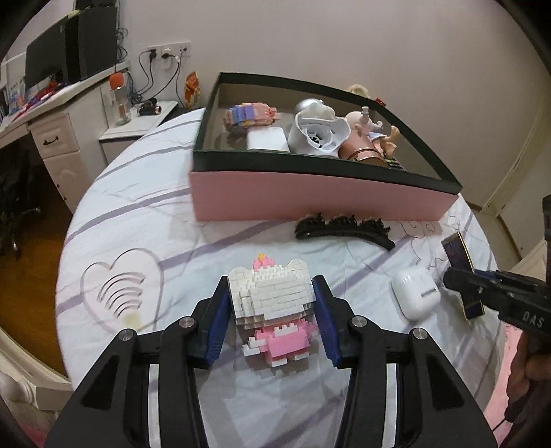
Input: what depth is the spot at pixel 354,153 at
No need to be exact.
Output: 178 mm
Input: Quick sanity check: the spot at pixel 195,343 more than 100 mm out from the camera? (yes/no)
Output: No
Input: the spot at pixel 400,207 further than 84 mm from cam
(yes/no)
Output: Yes
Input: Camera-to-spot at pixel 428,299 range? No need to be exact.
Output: 120 mm
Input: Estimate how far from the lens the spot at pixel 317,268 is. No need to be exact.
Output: 142 mm
